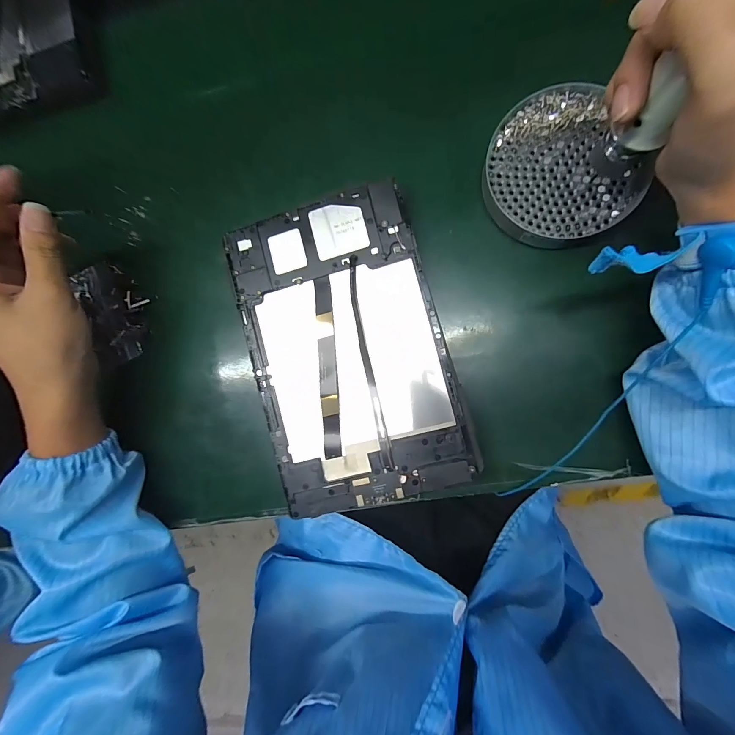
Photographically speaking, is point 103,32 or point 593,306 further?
point 103,32

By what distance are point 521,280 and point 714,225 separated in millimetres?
118

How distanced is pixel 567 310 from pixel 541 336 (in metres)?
0.03

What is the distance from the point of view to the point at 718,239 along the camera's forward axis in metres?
0.17

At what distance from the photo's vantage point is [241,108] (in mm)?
317

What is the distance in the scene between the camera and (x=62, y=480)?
0.24 meters

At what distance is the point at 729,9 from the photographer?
0.11 metres

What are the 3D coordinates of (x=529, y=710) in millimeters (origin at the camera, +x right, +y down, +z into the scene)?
(94, 199, 194)

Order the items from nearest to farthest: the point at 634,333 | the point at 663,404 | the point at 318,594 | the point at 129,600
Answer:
the point at 663,404
the point at 634,333
the point at 129,600
the point at 318,594

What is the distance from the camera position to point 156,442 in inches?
12.23

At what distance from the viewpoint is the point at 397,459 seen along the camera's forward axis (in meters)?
0.25

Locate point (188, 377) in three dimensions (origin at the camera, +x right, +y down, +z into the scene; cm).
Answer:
(-17.2, 1.0, 32.0)

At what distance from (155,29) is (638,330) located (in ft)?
1.77

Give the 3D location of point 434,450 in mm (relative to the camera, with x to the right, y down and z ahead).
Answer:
(50, 62, 251)

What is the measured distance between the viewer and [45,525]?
0.24 metres

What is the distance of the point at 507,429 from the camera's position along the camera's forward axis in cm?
28.1

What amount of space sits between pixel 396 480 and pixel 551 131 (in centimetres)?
29.3

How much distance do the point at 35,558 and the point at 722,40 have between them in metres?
0.48

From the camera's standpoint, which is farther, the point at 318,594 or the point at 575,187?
the point at 318,594

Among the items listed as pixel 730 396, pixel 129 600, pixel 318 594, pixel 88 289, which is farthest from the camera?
pixel 318 594

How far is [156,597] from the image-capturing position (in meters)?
0.29

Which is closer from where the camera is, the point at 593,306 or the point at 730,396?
the point at 730,396

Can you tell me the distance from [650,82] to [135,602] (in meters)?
0.48
